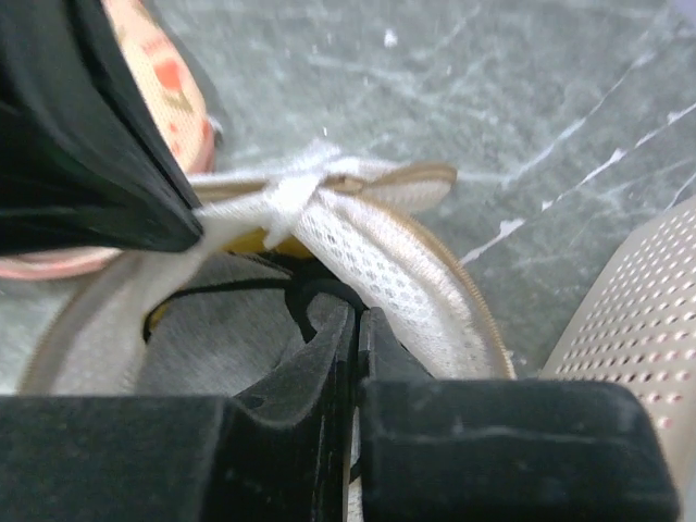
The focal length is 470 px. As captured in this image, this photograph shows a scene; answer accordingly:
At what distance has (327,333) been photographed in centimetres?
11.5

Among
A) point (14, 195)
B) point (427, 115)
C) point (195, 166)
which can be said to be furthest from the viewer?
point (427, 115)

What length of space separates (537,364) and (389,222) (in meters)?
0.217

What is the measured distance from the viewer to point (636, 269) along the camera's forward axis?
0.903 feet

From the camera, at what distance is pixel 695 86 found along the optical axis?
398mm

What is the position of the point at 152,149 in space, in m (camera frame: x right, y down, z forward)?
(-0.048, -0.028, 0.119)

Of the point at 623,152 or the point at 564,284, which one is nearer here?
the point at 564,284

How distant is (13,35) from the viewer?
0.202 ft

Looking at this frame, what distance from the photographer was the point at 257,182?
165 mm

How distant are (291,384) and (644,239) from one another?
0.300m

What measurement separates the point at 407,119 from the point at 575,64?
0.541 ft

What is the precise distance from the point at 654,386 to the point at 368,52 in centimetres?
30.5

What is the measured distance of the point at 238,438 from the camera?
39 millimetres

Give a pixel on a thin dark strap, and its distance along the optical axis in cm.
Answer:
(226, 287), 21.9 cm

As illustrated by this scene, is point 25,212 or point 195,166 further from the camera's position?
point 195,166

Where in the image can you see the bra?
(257, 243)

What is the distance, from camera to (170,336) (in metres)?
0.214

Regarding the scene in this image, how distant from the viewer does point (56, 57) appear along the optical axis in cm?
7.6

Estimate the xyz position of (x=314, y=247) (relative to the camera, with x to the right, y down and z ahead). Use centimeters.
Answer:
(-1.0, -0.4, 15.1)
